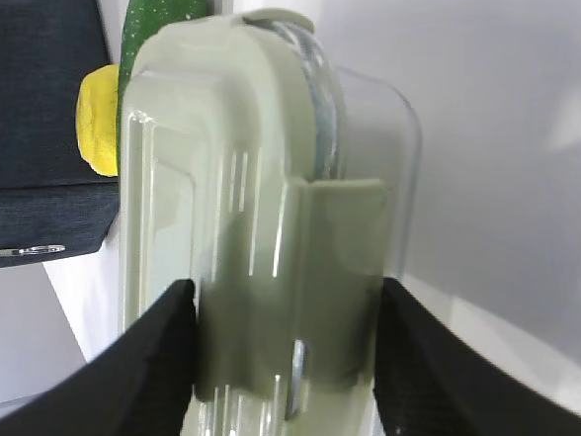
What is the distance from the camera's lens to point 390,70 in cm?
15.2

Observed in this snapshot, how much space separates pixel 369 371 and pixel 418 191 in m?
0.059

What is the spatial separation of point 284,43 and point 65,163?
0.927 feet

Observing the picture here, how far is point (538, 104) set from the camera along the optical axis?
114 mm

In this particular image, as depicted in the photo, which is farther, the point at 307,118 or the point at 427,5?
the point at 427,5

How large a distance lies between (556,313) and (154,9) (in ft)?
0.663

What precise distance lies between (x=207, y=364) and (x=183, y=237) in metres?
0.031

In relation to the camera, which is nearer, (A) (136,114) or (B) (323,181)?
(B) (323,181)

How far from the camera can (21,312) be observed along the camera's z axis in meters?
0.959

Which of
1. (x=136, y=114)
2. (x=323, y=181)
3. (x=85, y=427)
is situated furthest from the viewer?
(x=136, y=114)

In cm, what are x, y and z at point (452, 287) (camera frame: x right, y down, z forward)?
(4.6, 2.0, 13.9)

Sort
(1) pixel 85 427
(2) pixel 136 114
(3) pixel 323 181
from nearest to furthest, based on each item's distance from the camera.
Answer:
(1) pixel 85 427 → (3) pixel 323 181 → (2) pixel 136 114

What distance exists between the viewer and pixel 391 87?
5.96 inches

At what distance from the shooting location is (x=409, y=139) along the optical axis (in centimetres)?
14.6

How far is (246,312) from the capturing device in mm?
100

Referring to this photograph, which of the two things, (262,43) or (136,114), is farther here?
(136,114)

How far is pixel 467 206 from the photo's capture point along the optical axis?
0.132 metres

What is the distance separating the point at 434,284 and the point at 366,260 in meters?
0.052

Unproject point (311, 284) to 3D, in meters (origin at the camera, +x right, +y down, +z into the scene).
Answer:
(0.004, 0.013, 0.095)

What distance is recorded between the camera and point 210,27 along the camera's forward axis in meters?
0.110

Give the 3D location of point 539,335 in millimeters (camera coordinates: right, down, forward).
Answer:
(60, 28, 119)

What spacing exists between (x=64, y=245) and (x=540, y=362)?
0.344 metres

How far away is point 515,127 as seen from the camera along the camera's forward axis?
0.391 ft
